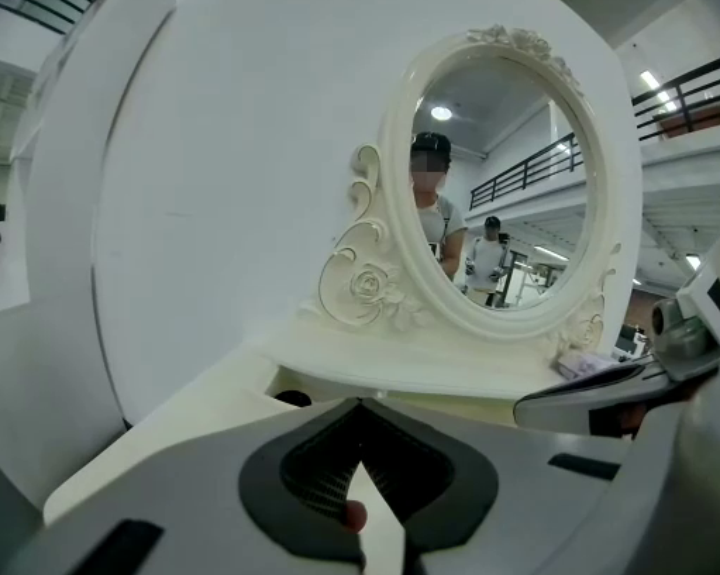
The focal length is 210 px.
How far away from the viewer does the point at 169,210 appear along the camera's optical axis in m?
0.389

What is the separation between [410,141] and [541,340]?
0.456 m

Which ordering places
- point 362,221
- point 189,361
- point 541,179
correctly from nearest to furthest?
point 362,221 < point 189,361 < point 541,179

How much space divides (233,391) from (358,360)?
198 mm

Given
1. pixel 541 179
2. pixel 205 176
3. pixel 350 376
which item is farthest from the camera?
pixel 541 179

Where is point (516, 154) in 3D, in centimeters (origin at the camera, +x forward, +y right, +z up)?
(398.7, 374.0, 322.9)

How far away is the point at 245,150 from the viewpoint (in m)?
0.359

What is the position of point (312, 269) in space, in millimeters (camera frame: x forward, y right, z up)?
(392, -89, 33)

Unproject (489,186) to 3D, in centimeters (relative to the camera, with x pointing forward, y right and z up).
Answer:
(531.7, 373.2, 293.7)

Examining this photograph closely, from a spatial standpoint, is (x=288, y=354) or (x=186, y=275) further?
(x=186, y=275)

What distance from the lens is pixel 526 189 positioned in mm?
3924

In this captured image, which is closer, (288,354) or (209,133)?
(288,354)

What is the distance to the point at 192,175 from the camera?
1.226 ft

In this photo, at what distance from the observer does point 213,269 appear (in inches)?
15.91

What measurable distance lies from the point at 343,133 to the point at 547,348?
0.595m

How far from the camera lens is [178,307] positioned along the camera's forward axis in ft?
1.391

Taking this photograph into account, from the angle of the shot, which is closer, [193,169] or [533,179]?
[193,169]

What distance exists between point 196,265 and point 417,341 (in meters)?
0.493

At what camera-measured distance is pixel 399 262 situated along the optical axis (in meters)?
0.349

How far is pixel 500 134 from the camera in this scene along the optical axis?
13.281 feet

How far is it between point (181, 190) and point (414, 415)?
59.7 cm

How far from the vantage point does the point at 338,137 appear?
34.7cm

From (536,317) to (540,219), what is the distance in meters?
5.326
